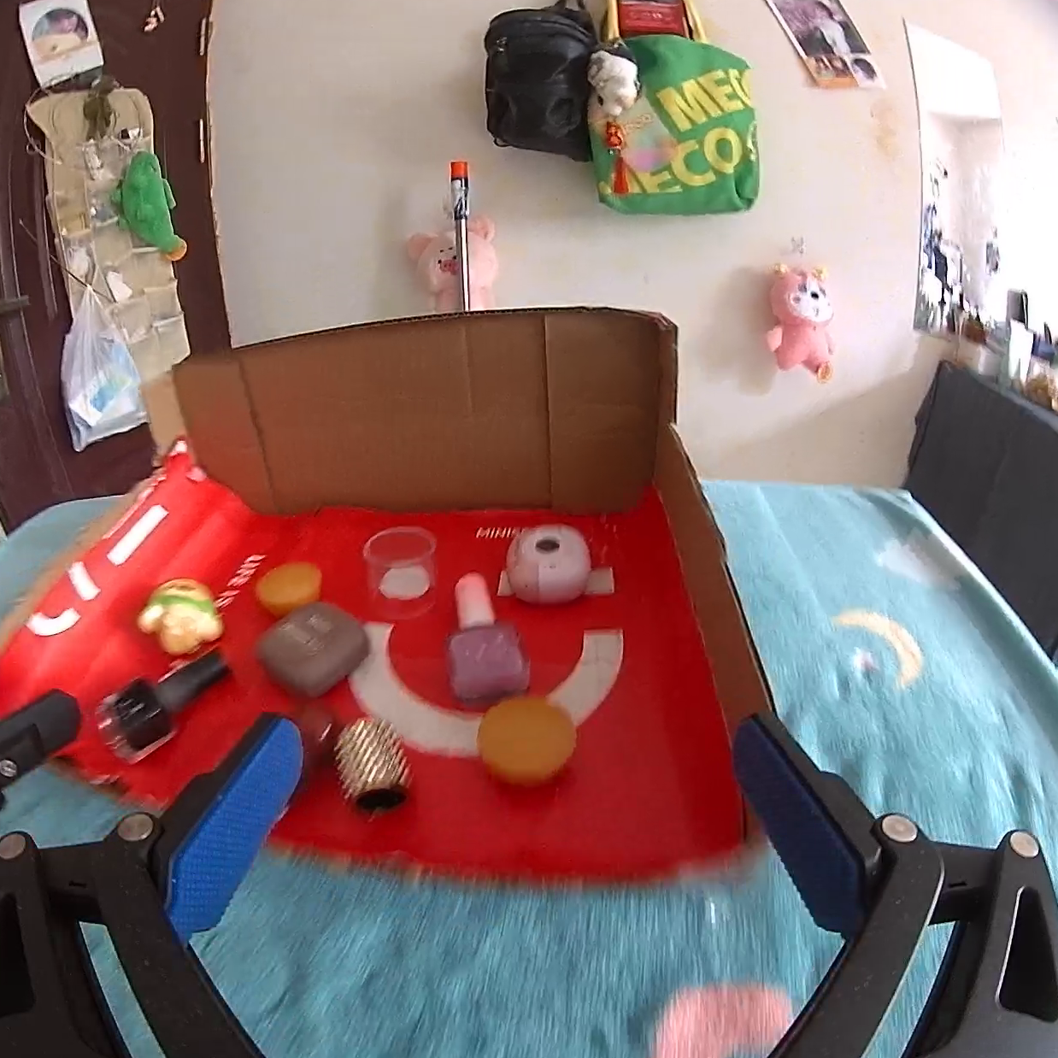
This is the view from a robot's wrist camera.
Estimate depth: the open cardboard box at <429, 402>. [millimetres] 320 mm
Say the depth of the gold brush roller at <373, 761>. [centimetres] 17.6 cm
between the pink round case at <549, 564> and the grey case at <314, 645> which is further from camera the pink round case
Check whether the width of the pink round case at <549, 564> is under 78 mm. yes
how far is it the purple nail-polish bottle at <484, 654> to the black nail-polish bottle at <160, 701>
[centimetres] 16.0 cm
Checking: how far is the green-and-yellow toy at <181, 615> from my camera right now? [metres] 0.240 m
